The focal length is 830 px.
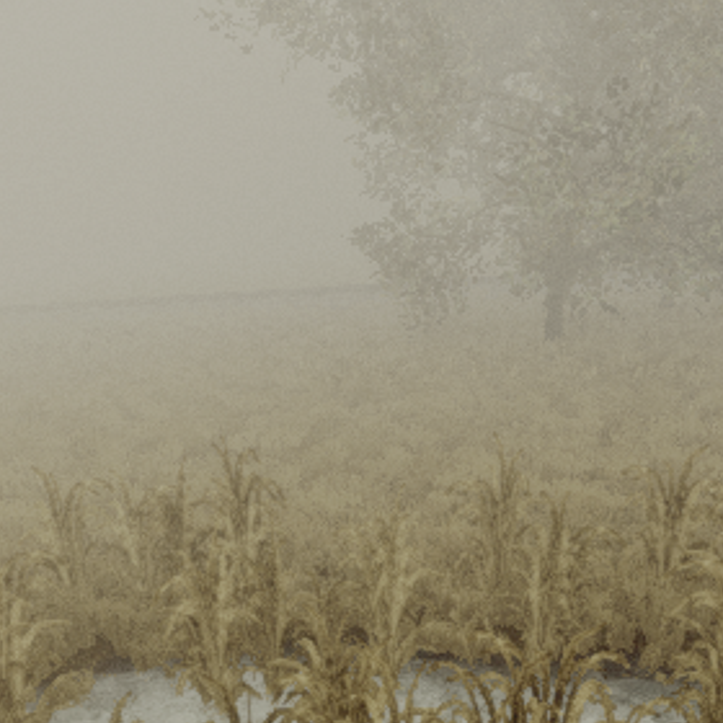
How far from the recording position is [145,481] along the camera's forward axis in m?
11.8

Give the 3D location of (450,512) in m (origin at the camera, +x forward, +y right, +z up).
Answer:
(10.27, 1.09, -1.92)

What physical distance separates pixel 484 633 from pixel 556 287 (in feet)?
57.0

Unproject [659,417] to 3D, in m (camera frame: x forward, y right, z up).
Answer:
(14.73, 5.05, -1.07)

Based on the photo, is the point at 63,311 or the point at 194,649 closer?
the point at 194,649

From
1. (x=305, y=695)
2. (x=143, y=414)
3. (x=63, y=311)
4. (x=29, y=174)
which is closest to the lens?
(x=305, y=695)

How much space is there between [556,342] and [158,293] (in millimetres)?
28903

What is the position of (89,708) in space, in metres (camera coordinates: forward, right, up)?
(6.79, -2.45, -3.10)

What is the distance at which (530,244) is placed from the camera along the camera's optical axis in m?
23.5

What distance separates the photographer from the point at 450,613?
7.72 meters

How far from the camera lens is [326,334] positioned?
25.1m

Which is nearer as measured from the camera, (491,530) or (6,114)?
(491,530)

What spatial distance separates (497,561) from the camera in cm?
801

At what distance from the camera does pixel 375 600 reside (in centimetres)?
634

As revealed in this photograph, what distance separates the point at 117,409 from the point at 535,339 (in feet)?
37.0

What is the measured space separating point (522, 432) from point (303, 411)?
3841mm

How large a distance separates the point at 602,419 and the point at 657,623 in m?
7.11

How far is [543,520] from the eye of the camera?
9.99 metres

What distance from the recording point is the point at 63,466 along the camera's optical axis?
13.4 meters

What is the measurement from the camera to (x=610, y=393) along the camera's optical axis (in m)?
15.9

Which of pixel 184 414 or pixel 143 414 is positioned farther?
pixel 143 414

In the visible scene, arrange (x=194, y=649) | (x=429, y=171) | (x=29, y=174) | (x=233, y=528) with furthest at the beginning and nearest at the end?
(x=29, y=174)
(x=429, y=171)
(x=233, y=528)
(x=194, y=649)
